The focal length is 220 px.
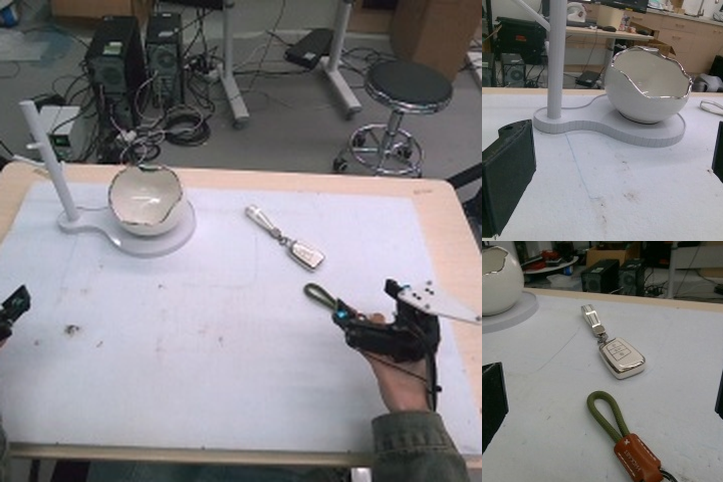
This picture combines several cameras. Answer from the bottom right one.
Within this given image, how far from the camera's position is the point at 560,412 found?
222mm

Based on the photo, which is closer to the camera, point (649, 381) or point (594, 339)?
point (649, 381)

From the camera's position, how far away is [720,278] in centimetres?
227.2

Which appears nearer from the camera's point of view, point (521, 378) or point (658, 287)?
point (521, 378)

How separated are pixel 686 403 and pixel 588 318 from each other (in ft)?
0.66

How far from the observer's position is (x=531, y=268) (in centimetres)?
274.6

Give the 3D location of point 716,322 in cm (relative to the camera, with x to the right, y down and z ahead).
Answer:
(16.8, -5.8, 34.0)

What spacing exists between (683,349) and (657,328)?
0.06 meters

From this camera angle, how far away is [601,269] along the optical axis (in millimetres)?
1636

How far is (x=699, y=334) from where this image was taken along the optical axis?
317 millimetres

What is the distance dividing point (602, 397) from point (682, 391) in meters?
0.08

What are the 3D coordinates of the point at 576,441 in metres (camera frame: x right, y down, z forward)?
(-0.023, 0.071, 0.194)

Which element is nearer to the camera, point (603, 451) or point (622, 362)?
point (603, 451)

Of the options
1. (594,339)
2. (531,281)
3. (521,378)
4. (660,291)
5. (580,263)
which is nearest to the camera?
(521,378)

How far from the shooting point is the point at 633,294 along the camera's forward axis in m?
1.75

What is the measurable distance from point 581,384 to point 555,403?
3.8 cm

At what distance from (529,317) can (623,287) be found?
4.787ft

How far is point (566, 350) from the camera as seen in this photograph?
0.31 metres

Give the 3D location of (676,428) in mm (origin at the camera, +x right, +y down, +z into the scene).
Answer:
(65, 59, 200)

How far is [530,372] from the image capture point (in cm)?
27.5

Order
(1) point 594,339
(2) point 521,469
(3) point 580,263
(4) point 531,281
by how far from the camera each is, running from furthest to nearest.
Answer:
(3) point 580,263 > (4) point 531,281 > (1) point 594,339 > (2) point 521,469

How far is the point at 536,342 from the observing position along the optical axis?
0.33 metres

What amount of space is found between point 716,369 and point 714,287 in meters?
2.17
